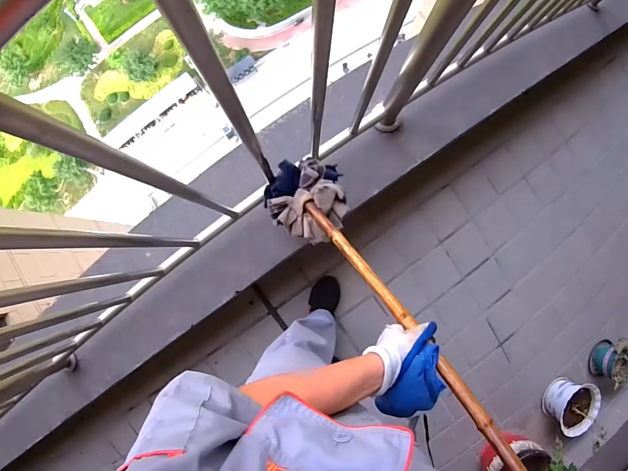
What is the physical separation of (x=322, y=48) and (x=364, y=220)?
999mm

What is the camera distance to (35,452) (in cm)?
122.0

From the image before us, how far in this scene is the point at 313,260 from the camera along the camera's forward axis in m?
1.30

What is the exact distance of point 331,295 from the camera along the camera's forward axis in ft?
4.23

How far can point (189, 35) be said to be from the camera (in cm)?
22.9

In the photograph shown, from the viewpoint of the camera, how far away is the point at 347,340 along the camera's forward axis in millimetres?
1279

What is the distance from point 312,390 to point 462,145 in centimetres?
114.3

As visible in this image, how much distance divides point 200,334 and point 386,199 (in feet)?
2.69

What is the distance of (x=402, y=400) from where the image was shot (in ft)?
1.61

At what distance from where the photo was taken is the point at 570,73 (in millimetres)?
1249

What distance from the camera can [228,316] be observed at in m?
1.29

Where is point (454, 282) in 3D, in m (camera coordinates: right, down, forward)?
(0.506, 0.159, 1.300)

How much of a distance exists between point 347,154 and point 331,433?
32.04 inches

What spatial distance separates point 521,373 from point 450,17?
1322 millimetres

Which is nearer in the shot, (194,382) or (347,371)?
(194,382)

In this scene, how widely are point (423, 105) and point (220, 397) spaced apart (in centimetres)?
95.8

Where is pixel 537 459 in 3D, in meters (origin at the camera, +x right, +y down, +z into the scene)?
(0.857, 0.796, 1.064)

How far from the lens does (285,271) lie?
51.03 inches

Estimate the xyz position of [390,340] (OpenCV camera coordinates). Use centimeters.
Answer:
(10.7, 14.2, 50.4)
